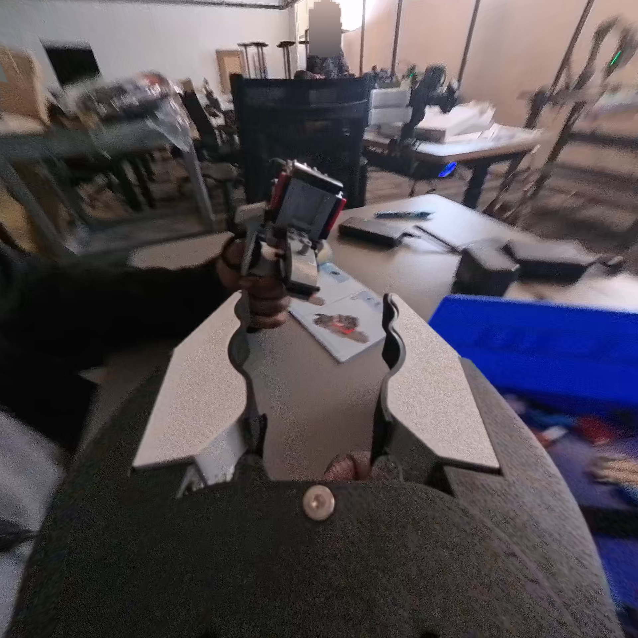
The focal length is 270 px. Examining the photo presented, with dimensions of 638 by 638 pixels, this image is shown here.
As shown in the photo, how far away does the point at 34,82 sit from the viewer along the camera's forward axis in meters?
1.652

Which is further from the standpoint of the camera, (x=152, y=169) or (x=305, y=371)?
(x=152, y=169)

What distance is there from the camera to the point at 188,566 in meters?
0.043

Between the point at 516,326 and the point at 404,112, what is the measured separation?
127.4 centimetres

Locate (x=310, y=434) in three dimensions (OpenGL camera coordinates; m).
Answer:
(-0.008, -0.110, -0.254)

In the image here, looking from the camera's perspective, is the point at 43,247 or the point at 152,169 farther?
the point at 152,169

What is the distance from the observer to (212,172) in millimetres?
1102

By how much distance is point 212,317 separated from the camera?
0.109 m

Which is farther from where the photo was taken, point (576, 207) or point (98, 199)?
point (98, 199)

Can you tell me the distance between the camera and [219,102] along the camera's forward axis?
3.378 metres

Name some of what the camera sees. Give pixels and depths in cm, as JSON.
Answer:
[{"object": "table", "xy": [397, 262], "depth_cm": 48.3}, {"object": "instruction booklet", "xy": [342, 321], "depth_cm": 37.1}]

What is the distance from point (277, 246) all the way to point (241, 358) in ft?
0.716

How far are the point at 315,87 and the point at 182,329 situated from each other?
0.876 m

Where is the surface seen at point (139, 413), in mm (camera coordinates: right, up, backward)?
(-47, -25, -70)

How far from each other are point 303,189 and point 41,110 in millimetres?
2706

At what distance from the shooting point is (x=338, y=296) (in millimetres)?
411

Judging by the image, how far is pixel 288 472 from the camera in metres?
0.231

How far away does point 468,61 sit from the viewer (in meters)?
3.502
